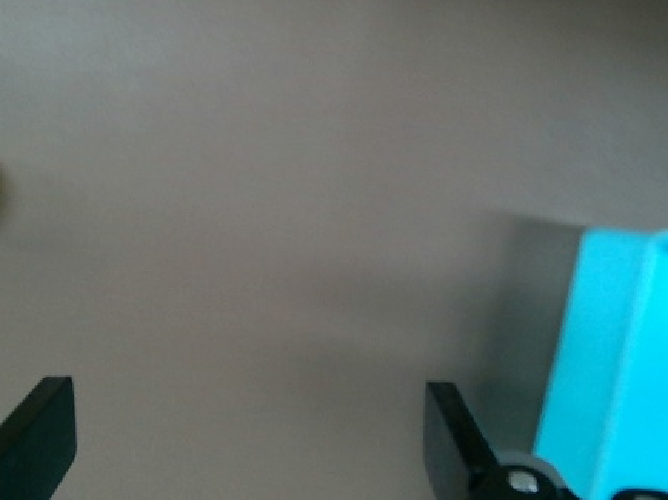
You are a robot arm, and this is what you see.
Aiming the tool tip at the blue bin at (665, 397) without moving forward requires 30.3 cm right and 14.6 cm down.
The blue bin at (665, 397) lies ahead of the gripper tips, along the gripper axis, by 27.9 cm.
